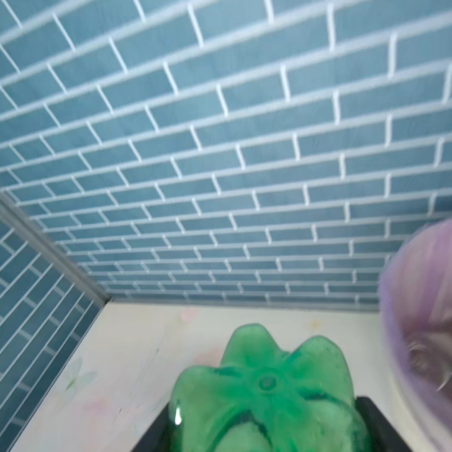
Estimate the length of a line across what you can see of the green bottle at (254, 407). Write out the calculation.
Real size ≈ 4.9 cm
Endpoints: (169, 407), (354, 407)
Size in pixels = 354 − 169 = 185 px
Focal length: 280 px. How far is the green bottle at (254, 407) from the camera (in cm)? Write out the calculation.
Depth = focal length × real size / size in pixels = 280 × 4.9 / 185 = 7.4 cm
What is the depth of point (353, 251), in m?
0.546
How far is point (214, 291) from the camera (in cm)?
76.2
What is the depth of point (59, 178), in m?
0.587
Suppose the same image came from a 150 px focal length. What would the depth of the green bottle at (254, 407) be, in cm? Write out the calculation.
Depth = focal length × real size / size in pixels = 150 × 4.9 / 185 = 4.0 cm
